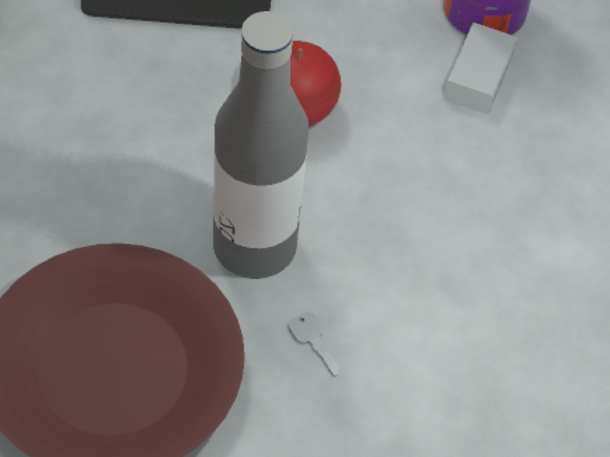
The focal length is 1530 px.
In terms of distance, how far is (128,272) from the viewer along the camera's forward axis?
1.055 meters

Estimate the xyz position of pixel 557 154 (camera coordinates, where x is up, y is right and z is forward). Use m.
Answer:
(0.055, 0.189, 1.149)

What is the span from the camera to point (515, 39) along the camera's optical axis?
117.6cm

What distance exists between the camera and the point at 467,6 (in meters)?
1.177

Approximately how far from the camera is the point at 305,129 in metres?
0.968

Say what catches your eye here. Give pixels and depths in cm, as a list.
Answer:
- block (480, 67): 115.9 cm
- bottle (260, 156): 95.5 cm

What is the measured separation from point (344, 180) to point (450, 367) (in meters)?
0.169

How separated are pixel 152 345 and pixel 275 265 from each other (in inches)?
4.06

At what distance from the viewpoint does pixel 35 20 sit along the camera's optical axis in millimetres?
1191

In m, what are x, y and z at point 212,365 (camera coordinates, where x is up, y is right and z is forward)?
(-0.091, -0.062, 1.022)

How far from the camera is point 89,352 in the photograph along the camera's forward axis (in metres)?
1.030

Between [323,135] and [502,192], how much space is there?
140 mm

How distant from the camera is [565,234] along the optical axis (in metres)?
1.110

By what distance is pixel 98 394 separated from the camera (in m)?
1.014
